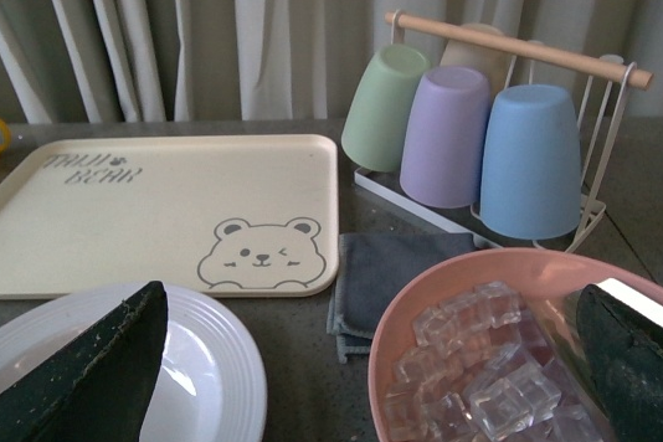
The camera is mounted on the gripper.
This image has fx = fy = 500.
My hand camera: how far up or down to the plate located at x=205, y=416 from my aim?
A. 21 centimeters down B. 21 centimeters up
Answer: A. 21 centimeters down
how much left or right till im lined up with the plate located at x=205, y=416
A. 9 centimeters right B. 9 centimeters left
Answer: B. 9 centimeters left
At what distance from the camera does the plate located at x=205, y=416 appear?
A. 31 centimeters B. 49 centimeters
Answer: A. 31 centimeters
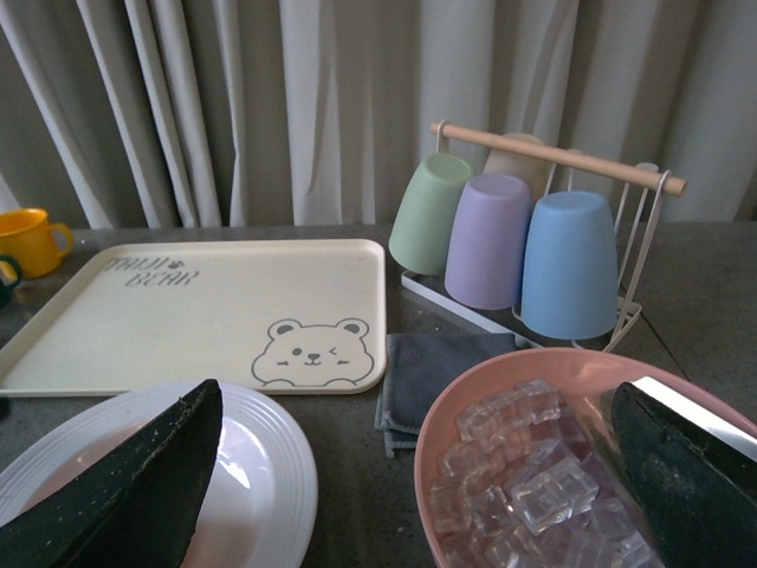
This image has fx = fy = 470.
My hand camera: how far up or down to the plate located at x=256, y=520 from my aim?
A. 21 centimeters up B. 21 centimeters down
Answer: B. 21 centimeters down
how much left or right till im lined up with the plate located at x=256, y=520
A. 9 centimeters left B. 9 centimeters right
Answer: A. 9 centimeters left
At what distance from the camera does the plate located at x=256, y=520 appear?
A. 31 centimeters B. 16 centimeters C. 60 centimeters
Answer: A. 31 centimeters
